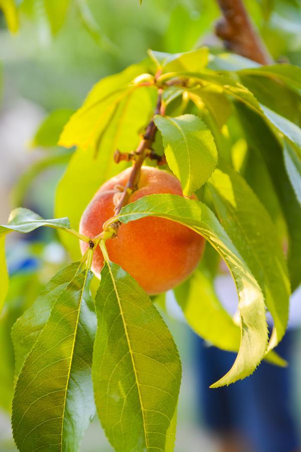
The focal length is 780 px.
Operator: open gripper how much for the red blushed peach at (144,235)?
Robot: roughly 6.7 centimetres
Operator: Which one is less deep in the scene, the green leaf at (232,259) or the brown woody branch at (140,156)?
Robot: Pretty sure it's the green leaf.
